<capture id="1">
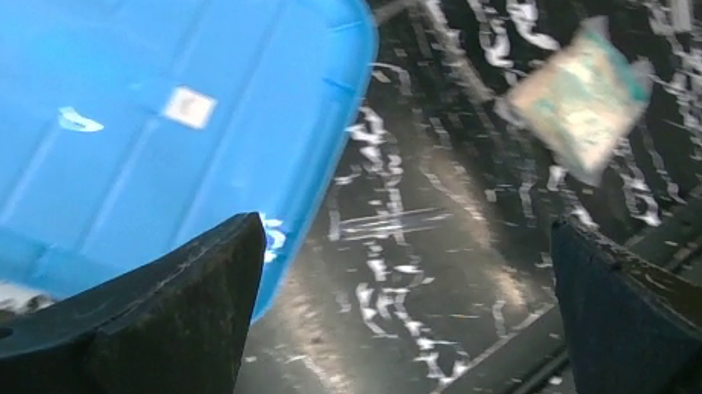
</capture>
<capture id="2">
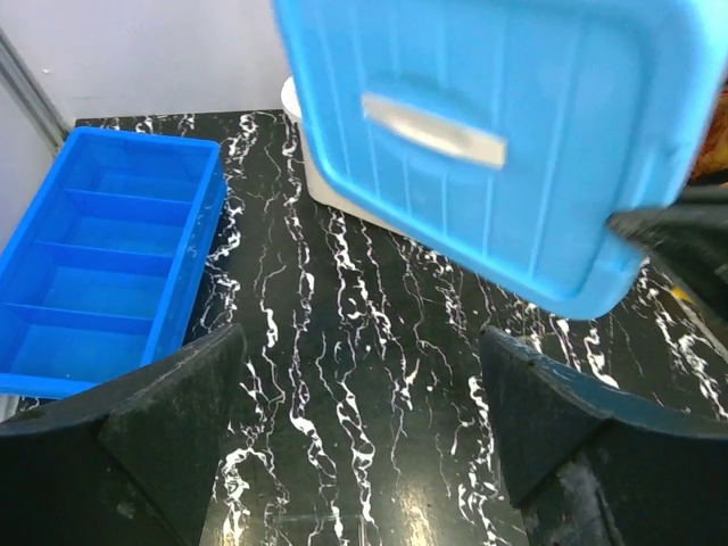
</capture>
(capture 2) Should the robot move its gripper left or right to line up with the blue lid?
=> right
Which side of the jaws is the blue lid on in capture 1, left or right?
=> left
